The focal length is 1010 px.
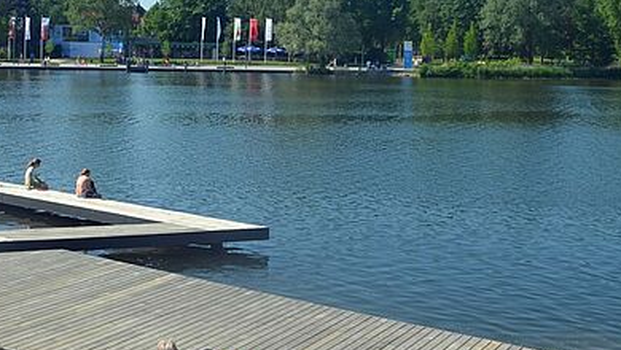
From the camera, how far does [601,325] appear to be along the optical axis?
50.0ft

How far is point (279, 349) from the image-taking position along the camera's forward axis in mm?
11164

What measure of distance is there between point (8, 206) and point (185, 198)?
520 cm

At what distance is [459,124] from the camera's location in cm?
4646

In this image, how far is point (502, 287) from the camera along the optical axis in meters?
17.2

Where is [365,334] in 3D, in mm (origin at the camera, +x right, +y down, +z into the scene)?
(614, 1820, 11796)

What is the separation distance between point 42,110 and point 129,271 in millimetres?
36890

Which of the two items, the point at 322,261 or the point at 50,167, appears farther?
the point at 50,167

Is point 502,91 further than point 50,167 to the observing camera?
Yes

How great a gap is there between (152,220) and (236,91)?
52505 millimetres

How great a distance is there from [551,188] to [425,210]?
5.74 metres

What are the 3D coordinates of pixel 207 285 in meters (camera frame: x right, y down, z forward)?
(-1.42, 1.52, 13.96)

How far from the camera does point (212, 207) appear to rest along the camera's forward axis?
945 inches

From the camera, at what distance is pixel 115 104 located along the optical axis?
55.2 m

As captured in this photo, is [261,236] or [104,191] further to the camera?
[104,191]

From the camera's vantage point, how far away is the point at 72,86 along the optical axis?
71.9 metres

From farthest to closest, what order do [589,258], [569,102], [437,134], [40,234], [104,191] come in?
[569,102], [437,134], [104,191], [589,258], [40,234]

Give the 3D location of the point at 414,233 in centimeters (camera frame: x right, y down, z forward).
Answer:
(214, 119, 2138)

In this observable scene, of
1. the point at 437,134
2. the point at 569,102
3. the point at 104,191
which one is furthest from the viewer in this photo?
the point at 569,102

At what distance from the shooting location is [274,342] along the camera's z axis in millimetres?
11393

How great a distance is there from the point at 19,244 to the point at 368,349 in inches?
271

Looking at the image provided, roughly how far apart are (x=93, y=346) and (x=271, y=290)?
5.45 metres

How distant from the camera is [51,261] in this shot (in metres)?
14.9
